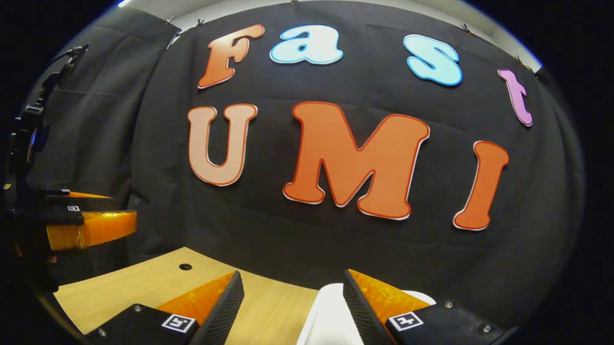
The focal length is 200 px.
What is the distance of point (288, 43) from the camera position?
478 mm

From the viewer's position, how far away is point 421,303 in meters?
0.075

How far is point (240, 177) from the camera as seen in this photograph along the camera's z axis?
0.548 metres

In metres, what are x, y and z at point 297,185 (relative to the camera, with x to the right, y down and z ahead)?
(-0.025, 0.037, 0.503)

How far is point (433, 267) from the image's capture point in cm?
43.8

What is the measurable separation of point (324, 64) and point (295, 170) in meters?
0.343

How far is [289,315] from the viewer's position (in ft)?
1.328

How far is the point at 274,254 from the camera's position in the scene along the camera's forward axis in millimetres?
561

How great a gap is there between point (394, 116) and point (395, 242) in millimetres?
372

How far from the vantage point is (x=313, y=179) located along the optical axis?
489mm

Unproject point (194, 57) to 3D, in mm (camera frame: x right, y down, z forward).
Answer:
(-441, -561, 577)

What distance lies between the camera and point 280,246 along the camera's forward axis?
550 mm

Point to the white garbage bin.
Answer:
(328, 339)

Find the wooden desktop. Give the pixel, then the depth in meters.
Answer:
(141, 290), 0.321 meters

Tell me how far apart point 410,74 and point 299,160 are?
1.347 feet

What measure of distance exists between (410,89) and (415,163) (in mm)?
218
